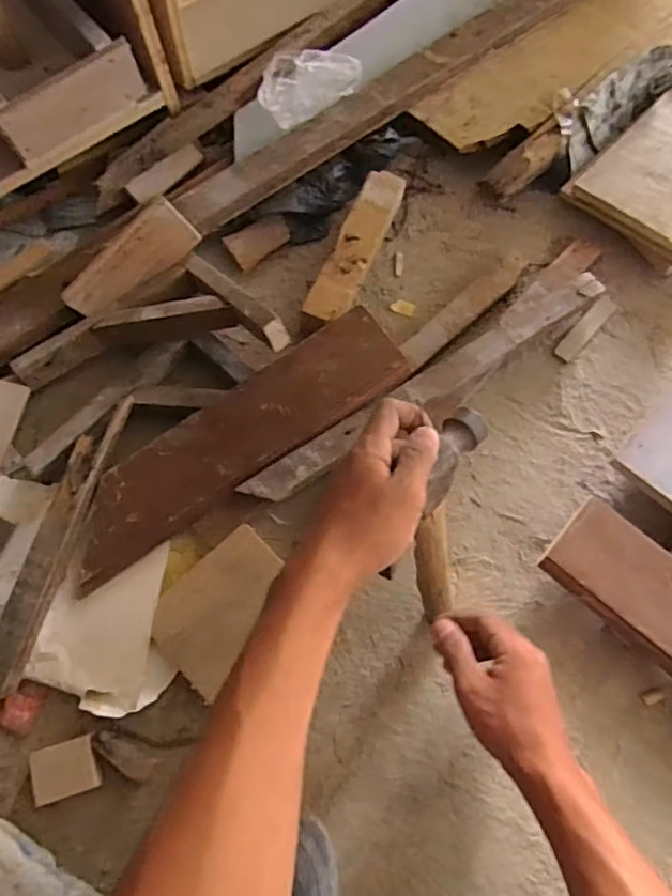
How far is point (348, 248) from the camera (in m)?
0.647
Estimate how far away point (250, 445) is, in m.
0.581
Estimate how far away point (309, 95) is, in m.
0.677
